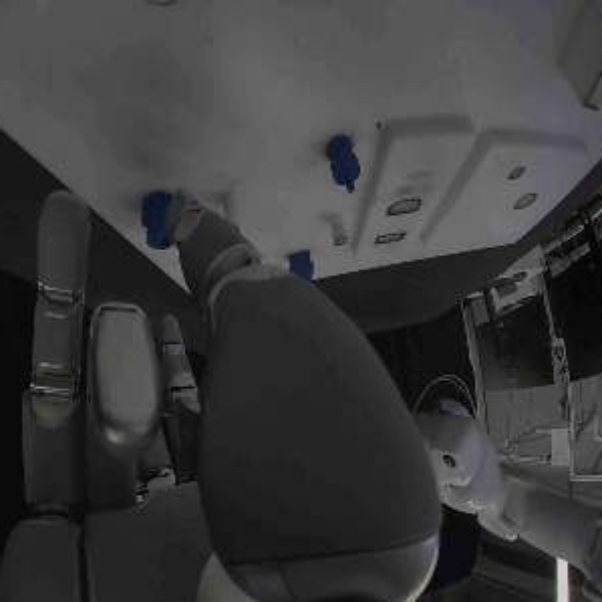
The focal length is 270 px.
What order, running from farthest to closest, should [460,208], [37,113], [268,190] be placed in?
[460,208], [268,190], [37,113]

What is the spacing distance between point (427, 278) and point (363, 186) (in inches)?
9.49

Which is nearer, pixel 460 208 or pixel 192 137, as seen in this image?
pixel 192 137

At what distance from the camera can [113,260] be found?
0.565ft

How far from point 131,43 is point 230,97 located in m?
0.04

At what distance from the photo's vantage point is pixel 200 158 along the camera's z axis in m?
0.11

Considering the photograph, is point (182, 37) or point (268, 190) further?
point (268, 190)

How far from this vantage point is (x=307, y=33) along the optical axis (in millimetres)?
78

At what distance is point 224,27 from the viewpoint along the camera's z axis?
6.9 cm

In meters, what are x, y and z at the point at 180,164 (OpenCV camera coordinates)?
(-0.054, -0.053, 0.113)

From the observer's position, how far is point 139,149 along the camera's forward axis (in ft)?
0.32

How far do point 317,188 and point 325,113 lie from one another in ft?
0.15

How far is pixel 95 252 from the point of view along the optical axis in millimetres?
157

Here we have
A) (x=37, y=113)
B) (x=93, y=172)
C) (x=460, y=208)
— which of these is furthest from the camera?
(x=460, y=208)

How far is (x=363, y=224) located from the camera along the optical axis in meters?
0.19

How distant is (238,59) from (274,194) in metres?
0.07

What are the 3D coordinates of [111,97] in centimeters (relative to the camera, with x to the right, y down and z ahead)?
(-6.4, -6.2, 7.2)

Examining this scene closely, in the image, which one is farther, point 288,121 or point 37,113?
point 288,121

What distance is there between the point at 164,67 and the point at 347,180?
88mm

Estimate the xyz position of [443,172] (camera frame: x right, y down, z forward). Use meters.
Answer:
(0.088, -0.060, 0.151)

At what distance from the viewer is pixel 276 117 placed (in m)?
0.11

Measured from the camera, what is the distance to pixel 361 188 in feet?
0.53

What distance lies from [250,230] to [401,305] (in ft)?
1.14
